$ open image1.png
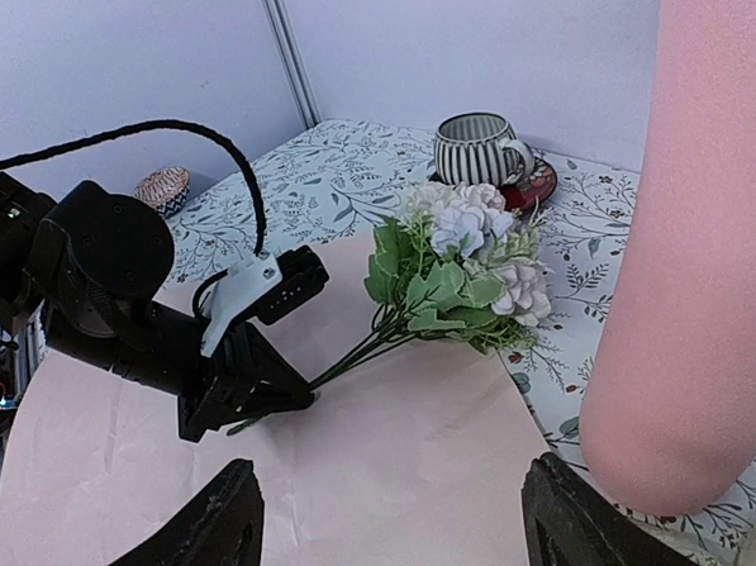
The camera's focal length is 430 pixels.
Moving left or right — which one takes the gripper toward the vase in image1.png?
right
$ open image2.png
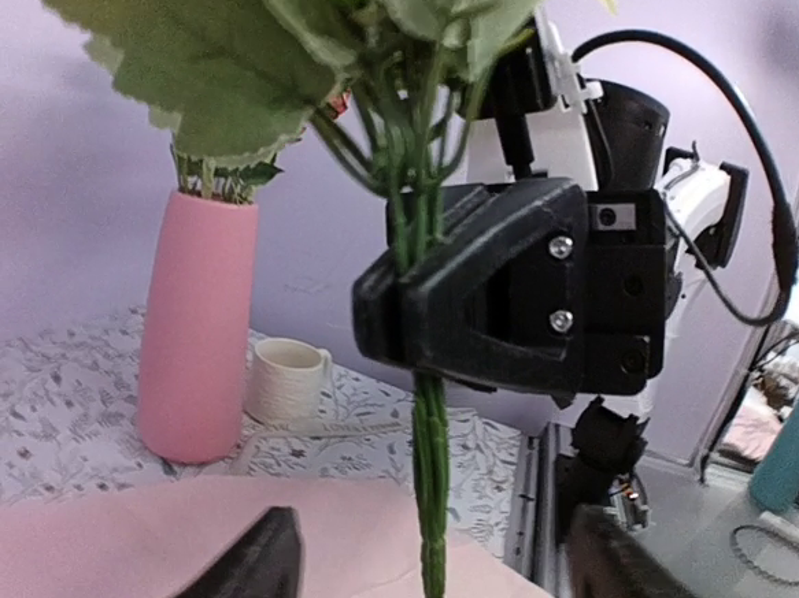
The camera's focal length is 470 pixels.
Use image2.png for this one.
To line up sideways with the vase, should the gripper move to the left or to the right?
left
